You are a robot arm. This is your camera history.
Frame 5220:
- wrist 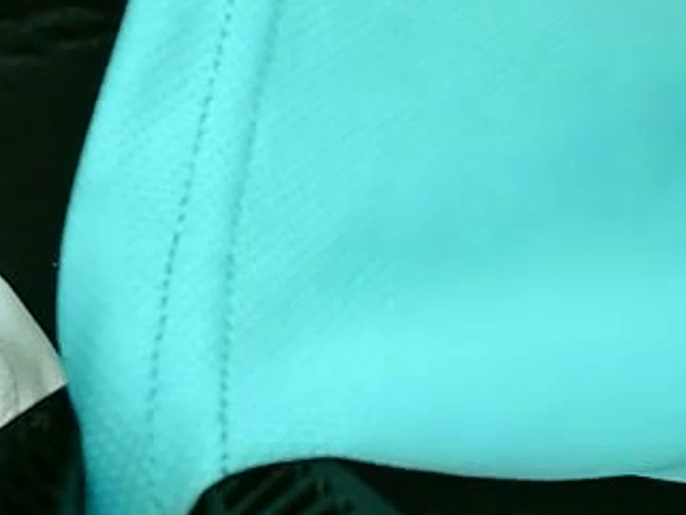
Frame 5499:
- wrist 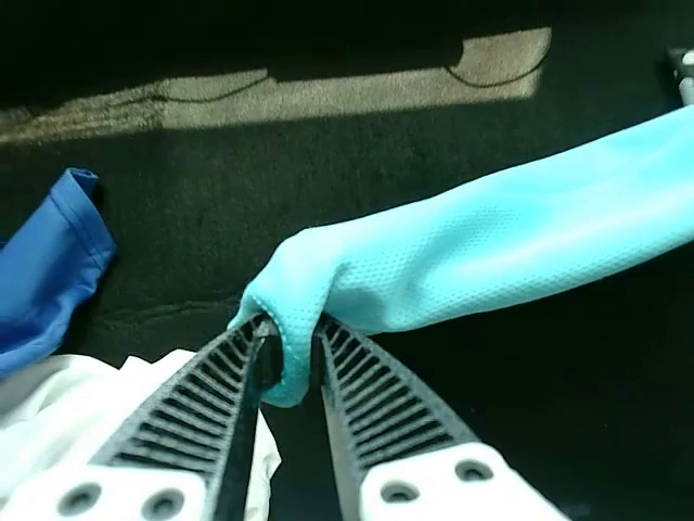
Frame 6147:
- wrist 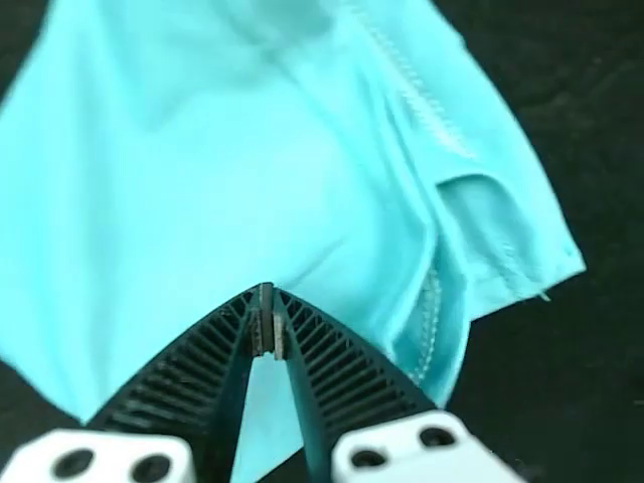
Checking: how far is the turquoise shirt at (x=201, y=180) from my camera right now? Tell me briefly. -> Its depth is about 15.9 cm.
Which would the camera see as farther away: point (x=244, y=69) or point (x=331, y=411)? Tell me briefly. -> Point (x=244, y=69) is deeper.
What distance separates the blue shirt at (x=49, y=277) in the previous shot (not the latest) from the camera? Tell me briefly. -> 30.4 cm or so.
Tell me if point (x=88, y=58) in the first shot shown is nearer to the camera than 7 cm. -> No.
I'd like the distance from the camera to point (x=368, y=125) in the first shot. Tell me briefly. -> It's about 15.2 cm away.
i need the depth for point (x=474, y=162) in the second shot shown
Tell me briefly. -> Looks like 37.7 cm.
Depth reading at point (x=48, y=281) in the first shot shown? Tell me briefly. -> About 19.9 cm from the camera.
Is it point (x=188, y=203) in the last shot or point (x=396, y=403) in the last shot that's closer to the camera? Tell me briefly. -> Closer: point (x=396, y=403) in the last shot
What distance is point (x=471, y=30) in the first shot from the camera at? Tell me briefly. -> It's roughly 15.7 cm from the lens.
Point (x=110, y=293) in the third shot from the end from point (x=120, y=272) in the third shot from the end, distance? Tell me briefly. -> It comes to 0.3 cm.
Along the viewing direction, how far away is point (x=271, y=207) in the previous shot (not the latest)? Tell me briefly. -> The camera is 36.6 cm from point (x=271, y=207) in the previous shot (not the latest).
